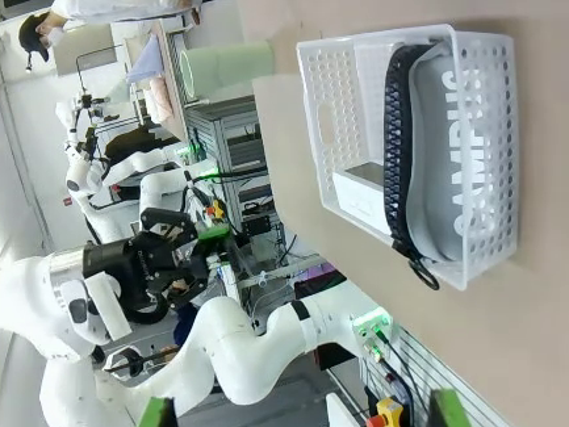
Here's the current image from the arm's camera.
Operator: Compare the depth of point (x=559, y=24) and point (x=25, y=74); which is closer to the camera?
Options: point (x=559, y=24) | point (x=25, y=74)
Robot: point (x=559, y=24)
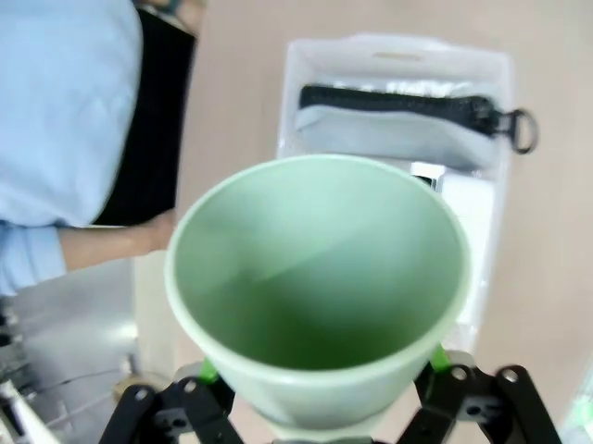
Operator: Compare the depth of point (x=258, y=209) and point (x=222, y=123); which is closer to the camera?
Options: point (x=258, y=209) | point (x=222, y=123)
Robot: point (x=258, y=209)
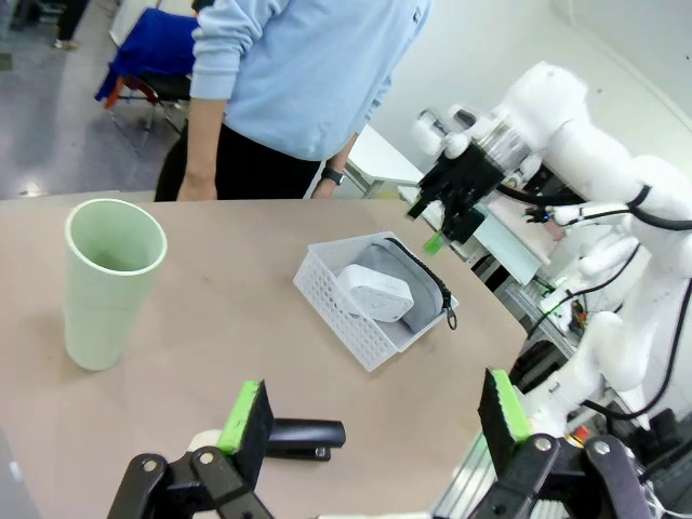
Operator: Compare the depth of point (x=105, y=374) and point (x=239, y=479); which is closer to the camera?
Options: point (x=105, y=374) | point (x=239, y=479)
Robot: point (x=239, y=479)
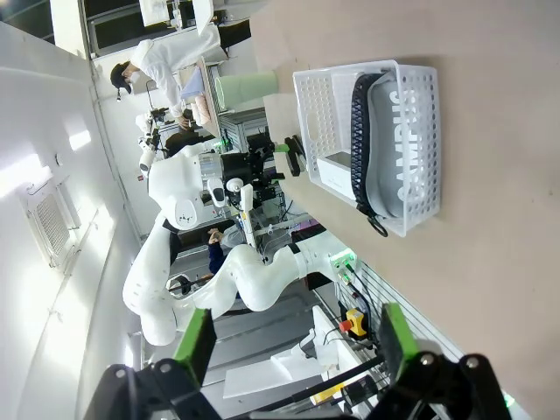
Operator: Compare the depth of point (x=31, y=159) and point (x=496, y=149); which is closer to the camera?
Options: point (x=496, y=149) | point (x=31, y=159)
Robot: point (x=496, y=149)
